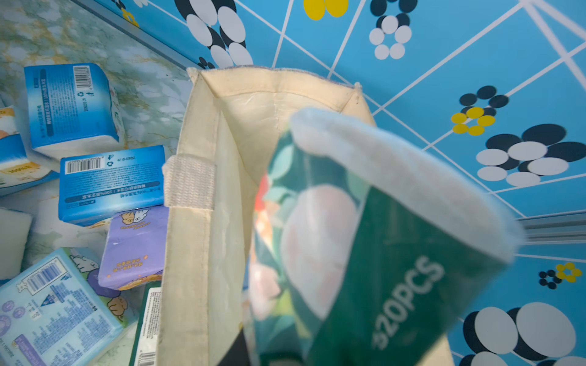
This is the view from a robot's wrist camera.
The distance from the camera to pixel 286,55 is thirty-seven centimetres.
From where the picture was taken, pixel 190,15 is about thirty-nine centimetres away.
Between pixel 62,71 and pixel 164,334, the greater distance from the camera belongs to pixel 62,71.
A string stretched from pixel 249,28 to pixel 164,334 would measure forty-one centimetres.
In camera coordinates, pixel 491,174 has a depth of thirty-nine centimetres.
